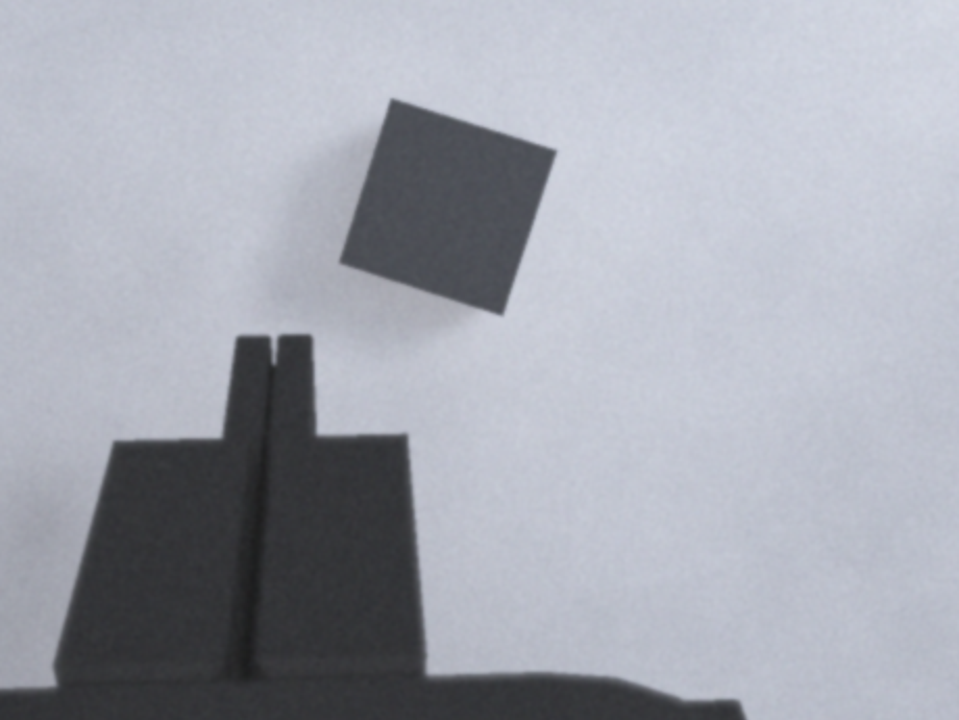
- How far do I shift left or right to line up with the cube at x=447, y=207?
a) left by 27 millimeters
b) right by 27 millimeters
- b
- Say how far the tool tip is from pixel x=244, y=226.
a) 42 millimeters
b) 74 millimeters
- b
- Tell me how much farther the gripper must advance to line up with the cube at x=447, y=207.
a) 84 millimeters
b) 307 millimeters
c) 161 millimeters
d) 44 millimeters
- d
